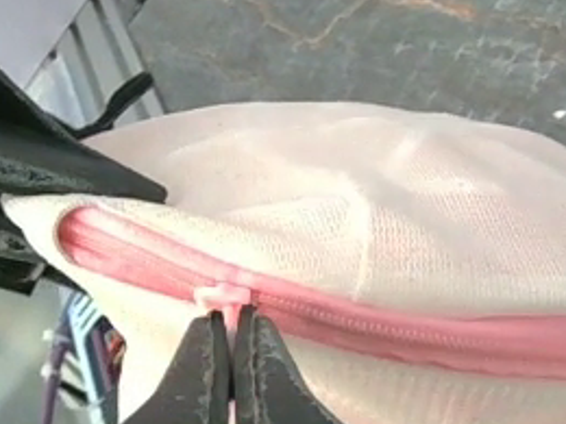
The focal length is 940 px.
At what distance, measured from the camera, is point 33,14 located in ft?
2.49

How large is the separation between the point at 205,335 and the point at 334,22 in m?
0.40

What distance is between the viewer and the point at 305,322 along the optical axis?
0.523 ft

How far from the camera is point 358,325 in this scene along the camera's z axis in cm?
15.9

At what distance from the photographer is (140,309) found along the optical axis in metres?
0.17

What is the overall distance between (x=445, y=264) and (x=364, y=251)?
1.4 cm

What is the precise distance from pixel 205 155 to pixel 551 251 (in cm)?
7.2

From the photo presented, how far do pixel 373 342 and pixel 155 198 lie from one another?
0.05 meters

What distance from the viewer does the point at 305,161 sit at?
0.628ft

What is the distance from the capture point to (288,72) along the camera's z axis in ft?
1.71

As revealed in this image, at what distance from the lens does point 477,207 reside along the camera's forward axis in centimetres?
18.2

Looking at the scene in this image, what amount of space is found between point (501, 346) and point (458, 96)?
269mm

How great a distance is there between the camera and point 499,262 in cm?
17.0

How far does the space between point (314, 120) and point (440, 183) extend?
0.03m

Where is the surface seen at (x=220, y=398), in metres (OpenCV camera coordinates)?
(-0.007, 0.022, 0.108)

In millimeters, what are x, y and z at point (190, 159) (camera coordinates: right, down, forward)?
(-20, -11, 198)

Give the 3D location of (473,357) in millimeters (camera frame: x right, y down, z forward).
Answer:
(32, 25, 162)

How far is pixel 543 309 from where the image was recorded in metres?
0.17
